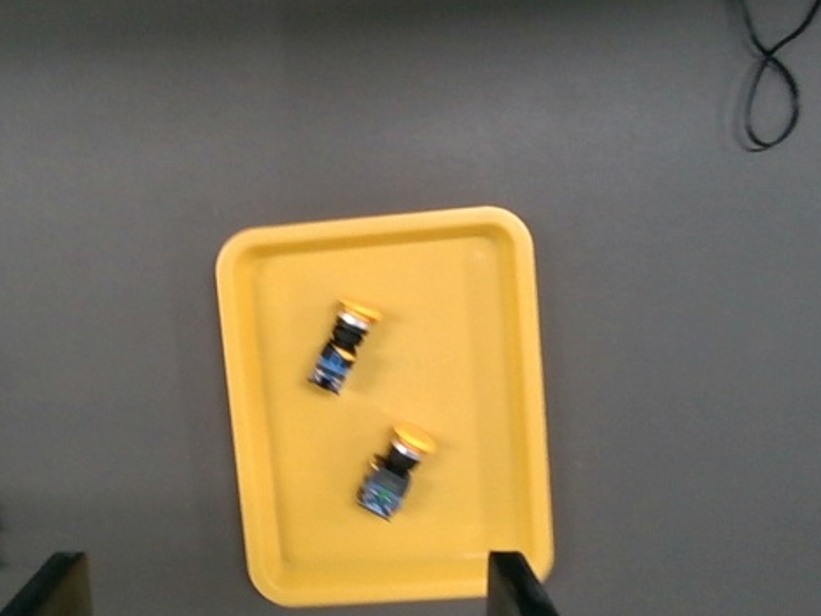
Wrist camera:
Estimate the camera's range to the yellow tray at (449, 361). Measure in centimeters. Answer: Somewhere near 59.8 centimeters.
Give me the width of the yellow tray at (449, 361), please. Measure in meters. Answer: Around 0.264 meters, I'd say.
